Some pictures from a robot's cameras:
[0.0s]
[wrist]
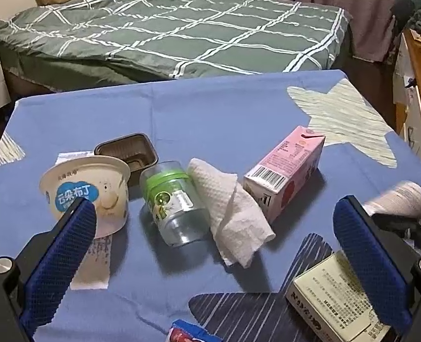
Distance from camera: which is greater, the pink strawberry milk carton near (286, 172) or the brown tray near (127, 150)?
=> The brown tray
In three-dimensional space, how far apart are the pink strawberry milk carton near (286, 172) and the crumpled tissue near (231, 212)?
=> About 6.8 cm
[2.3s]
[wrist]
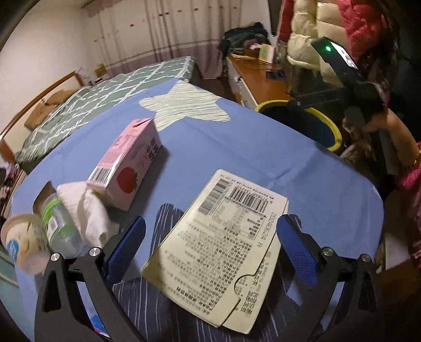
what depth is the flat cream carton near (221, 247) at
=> About 10.8 cm
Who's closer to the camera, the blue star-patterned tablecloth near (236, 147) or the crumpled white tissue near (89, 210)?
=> The crumpled white tissue
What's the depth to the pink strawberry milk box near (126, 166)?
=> About 16.4 cm
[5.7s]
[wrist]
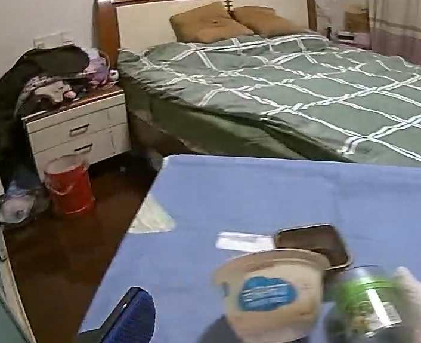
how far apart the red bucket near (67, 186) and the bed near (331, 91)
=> About 133.6 cm
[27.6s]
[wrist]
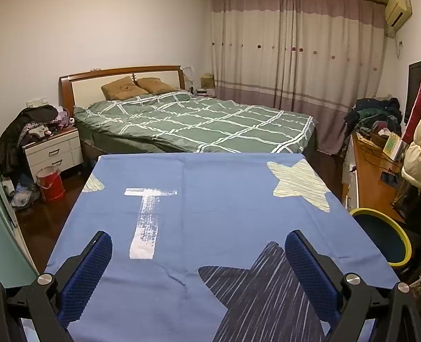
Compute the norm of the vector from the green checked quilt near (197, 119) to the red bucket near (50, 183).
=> About 139.6 cm
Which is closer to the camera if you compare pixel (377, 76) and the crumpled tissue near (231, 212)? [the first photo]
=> The crumpled tissue near (231, 212)
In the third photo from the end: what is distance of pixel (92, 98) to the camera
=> About 125.7 cm
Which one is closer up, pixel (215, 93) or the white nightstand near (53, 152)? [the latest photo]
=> The white nightstand near (53, 152)
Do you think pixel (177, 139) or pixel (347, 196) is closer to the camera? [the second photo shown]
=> Pixel (347, 196)
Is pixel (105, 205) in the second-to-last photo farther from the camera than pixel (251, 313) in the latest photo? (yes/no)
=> Yes
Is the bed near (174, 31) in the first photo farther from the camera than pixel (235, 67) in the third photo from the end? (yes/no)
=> Yes
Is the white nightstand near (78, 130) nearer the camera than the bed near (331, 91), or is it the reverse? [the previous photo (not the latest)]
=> The bed
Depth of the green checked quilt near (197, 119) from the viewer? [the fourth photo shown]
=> About 175.3 cm
